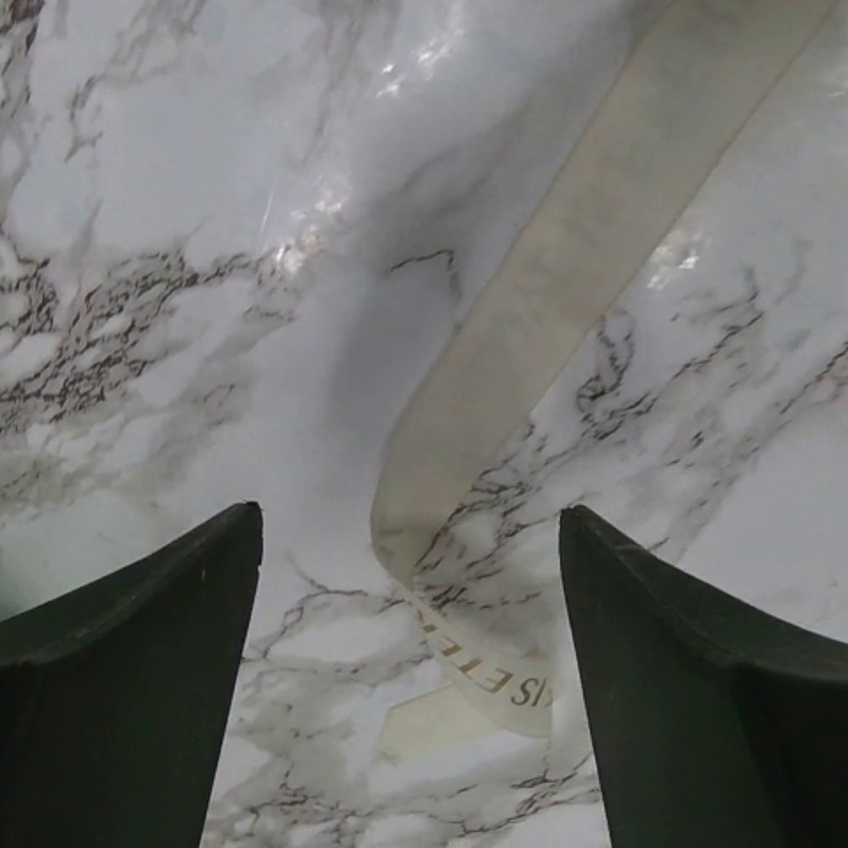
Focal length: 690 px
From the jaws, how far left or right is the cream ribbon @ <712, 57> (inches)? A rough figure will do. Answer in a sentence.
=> The lateral shift required before the jaws line up with the cream ribbon @ <712, 57> is 2 inches to the right.
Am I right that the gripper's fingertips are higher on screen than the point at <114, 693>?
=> Yes.
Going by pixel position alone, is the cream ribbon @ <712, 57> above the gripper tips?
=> Yes.
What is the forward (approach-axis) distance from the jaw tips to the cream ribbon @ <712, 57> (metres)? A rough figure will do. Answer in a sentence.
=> The approach depth from the fingertips to the cream ribbon @ <712, 57> is about 0.05 metres.
